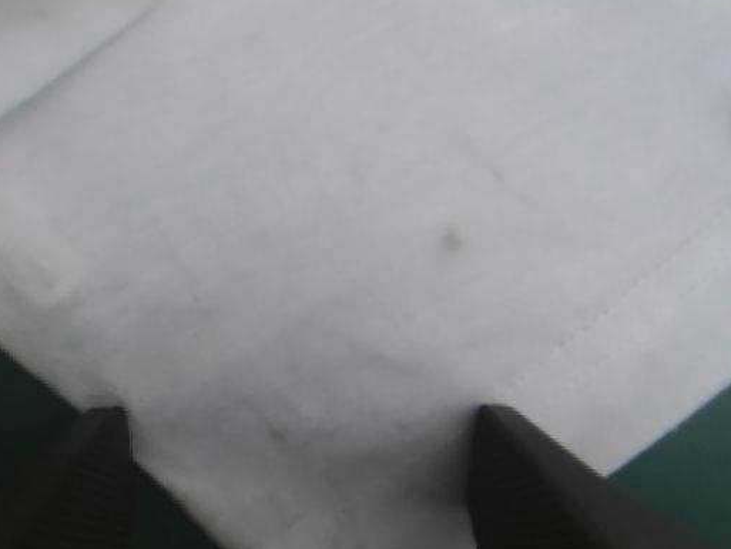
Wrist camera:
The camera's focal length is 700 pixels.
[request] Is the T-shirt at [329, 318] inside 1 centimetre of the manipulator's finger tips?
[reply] no
